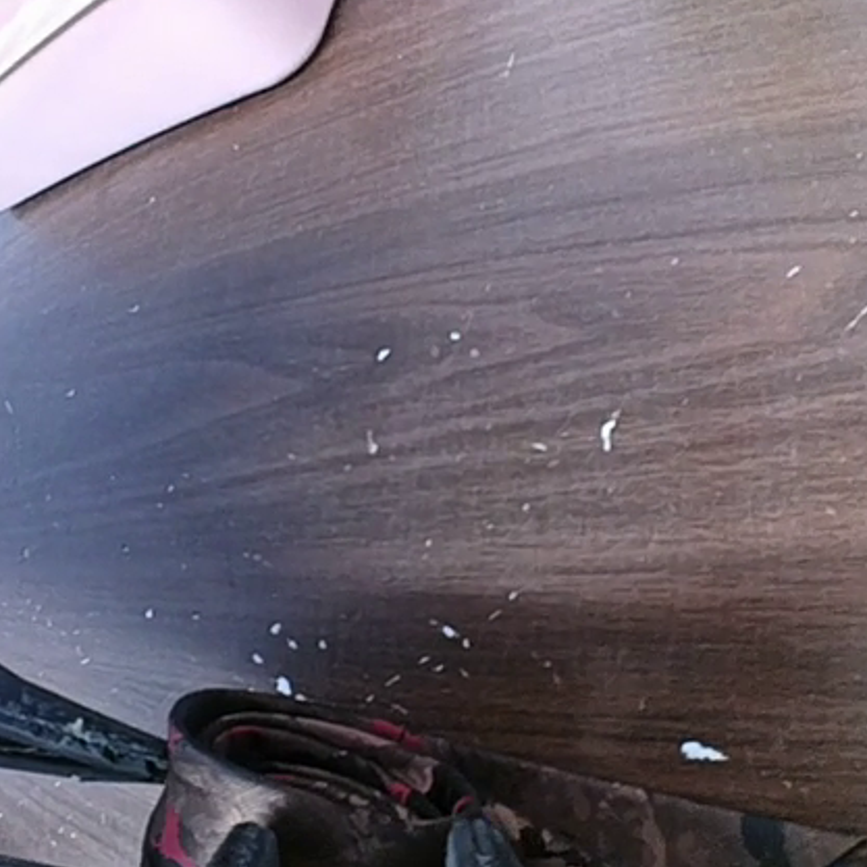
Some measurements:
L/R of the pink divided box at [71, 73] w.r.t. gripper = Left.
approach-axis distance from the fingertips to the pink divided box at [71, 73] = 9.2 in.
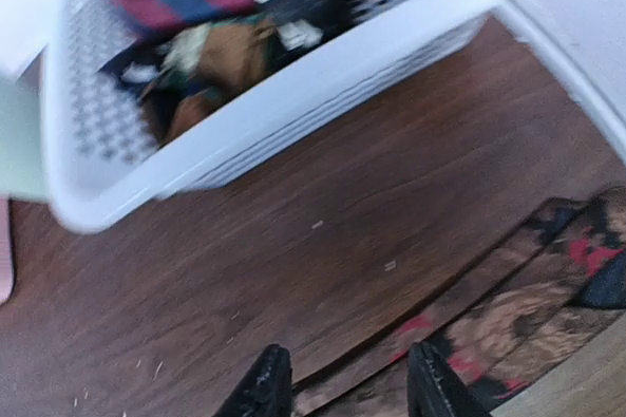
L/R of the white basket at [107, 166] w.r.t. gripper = Left.
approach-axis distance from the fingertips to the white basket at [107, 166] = 2.9 in.
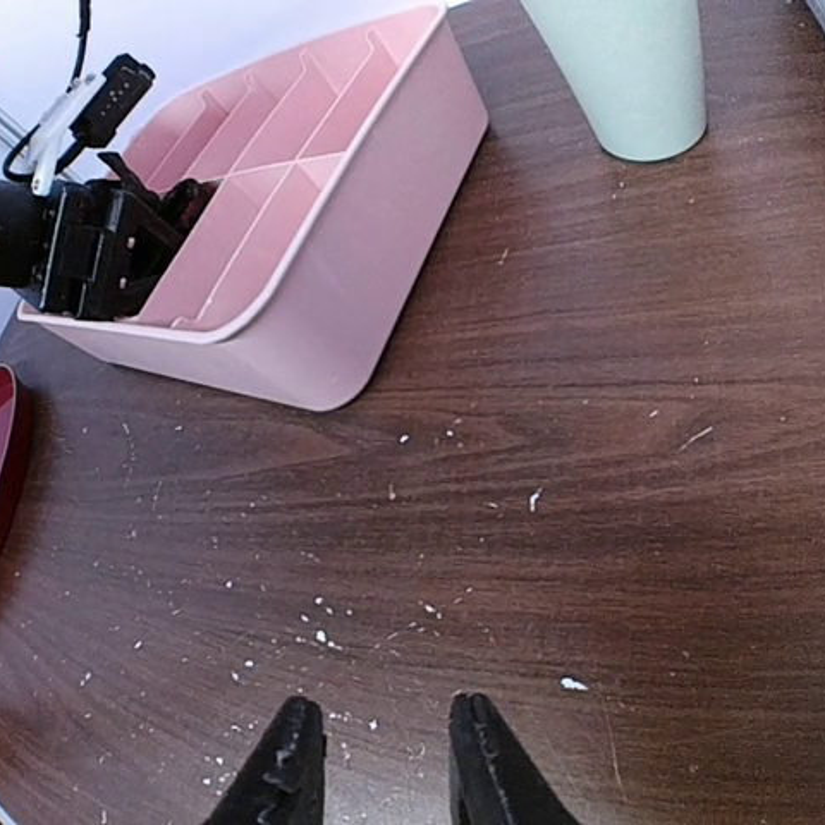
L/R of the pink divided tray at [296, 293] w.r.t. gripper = Left.
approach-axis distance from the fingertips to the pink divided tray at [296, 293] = 6.1 in.
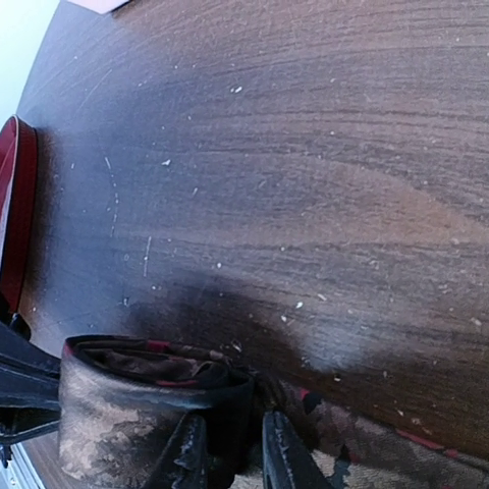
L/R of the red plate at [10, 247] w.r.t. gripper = Left.
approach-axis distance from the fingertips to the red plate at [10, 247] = 7.3 in.
